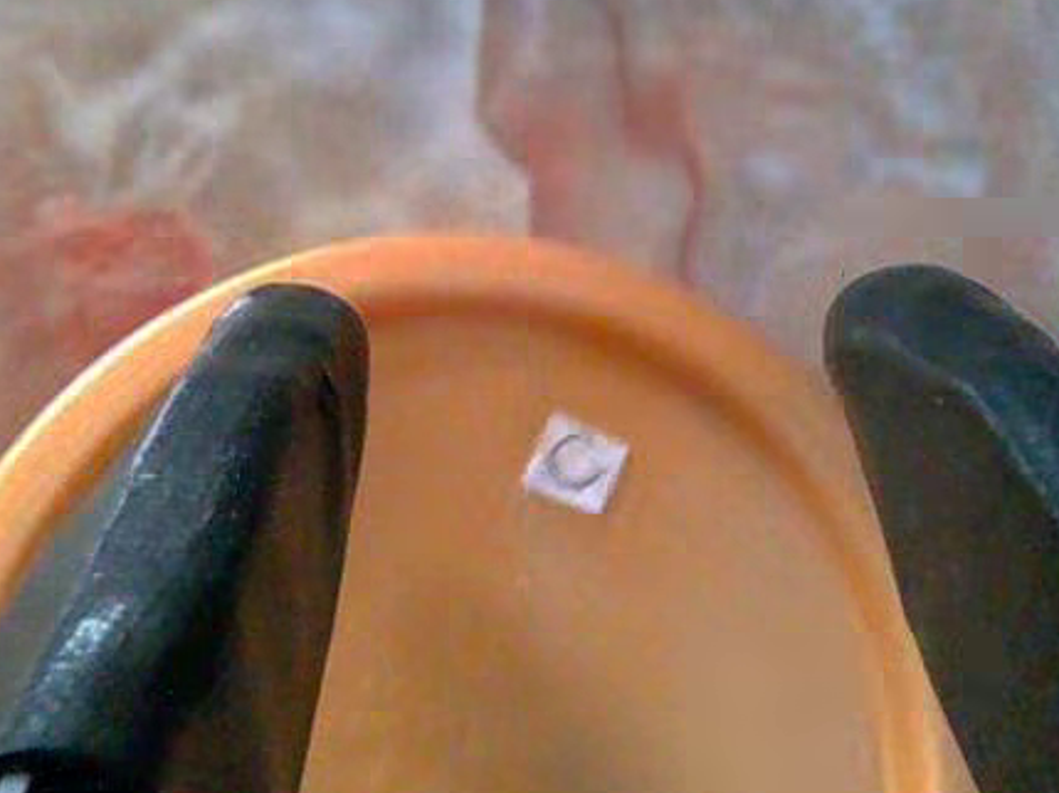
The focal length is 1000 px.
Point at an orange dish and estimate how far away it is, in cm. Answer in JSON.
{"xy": [603, 648], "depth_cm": 13.1}
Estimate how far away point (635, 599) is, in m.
0.134
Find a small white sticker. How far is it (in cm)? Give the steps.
Pixel: (578, 463)
Edges: (535, 448), (615, 481)
Size in pixels = √((615 - 535)² + (481 - 448)²) = 87 px
Physical size ≈ 1.2 cm
Distance from the camera = focal length · physical size / size in pixels = 1000 · 1.2 / 87 = 13.8 cm
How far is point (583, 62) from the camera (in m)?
0.236
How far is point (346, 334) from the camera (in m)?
0.095
